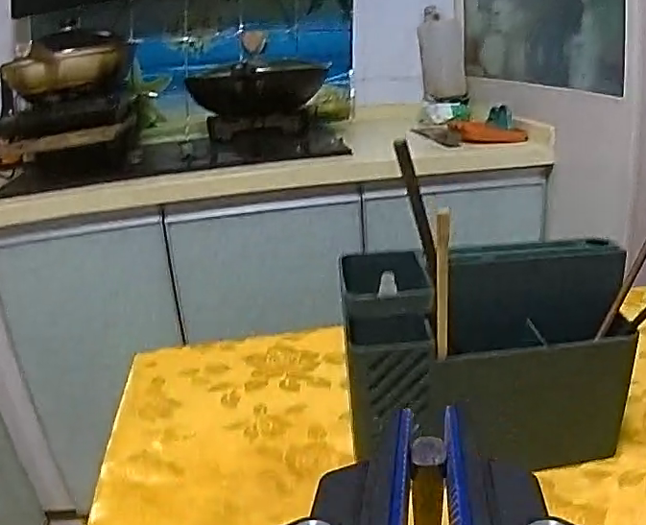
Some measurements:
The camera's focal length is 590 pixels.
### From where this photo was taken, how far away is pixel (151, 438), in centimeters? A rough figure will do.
50 cm

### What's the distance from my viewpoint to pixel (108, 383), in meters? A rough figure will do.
1.13 m

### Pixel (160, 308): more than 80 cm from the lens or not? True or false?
true

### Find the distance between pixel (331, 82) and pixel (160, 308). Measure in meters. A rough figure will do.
0.79 m

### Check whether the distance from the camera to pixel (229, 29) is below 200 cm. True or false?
true

